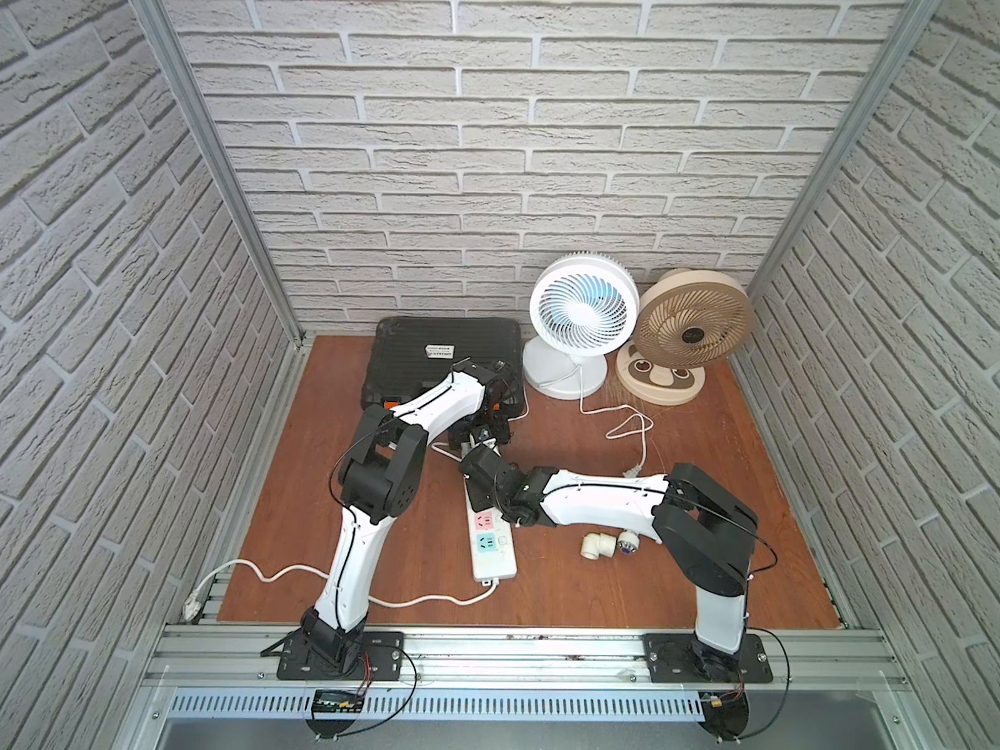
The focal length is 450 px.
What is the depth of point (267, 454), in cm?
102.3
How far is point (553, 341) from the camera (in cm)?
99.1
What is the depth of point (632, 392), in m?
1.11
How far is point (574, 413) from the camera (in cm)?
107.6
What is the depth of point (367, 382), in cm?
103.5
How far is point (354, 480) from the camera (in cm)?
59.7
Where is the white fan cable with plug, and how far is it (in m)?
(635, 470), 0.937 m
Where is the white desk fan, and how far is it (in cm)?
(580, 315), 93.4 cm
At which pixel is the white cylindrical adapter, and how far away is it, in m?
(594, 545), 0.847 m
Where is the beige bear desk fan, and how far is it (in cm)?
(689, 323), 92.3 cm
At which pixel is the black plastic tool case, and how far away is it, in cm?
(404, 355), 108.1 cm
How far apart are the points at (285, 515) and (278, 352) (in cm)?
46.3
